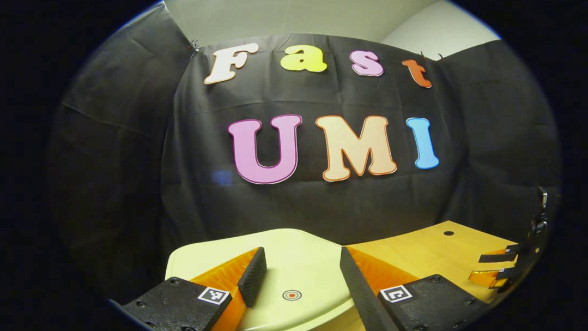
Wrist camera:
Please report the distance between the lens and the spot at pixel (411, 152). No need to be exact.
Answer: About 26 in from the camera.
Not the pixel distance, the real one: how far is the spot at pixel (373, 84) from the spot at pixel (404, 150)? No need to be exact.
Answer: Just about 15 in.
Depth estimate for the spot at pixel (373, 84), please. No need to be exact.
Answer: About 28 in from the camera.
How far does the camera sit from the spot at pixel (193, 148)? No need to be exact.
Answer: The spot at pixel (193, 148) sits about 26 in away.
How far do you reckon the spot at pixel (368, 168) is from the spot at pixel (243, 61)? No need to be exact.
Answer: It comes to 32 in.
